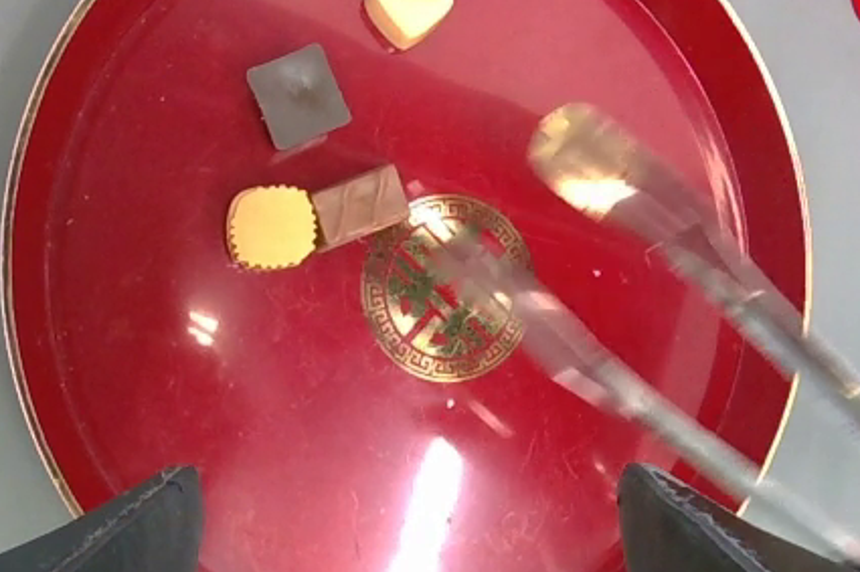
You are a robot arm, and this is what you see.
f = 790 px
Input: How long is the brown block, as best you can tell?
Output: about 1.2 inches
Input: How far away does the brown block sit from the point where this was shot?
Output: about 10.6 inches
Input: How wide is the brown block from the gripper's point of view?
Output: about 0.7 inches
